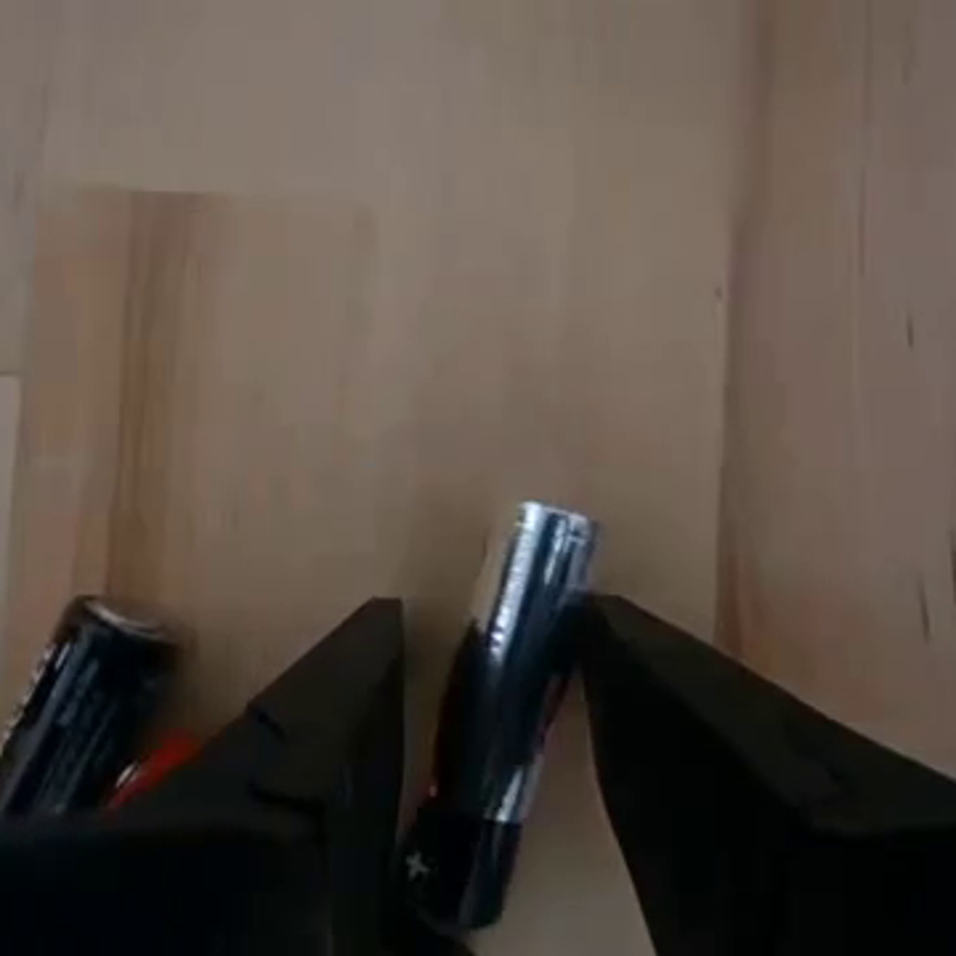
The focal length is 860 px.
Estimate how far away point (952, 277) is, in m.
0.113
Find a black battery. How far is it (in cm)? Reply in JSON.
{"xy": [73, 705], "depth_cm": 10.1}
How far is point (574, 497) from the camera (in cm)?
11.2
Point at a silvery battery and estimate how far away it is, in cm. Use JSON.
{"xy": [503, 697], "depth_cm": 10.0}
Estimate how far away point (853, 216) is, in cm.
11.3
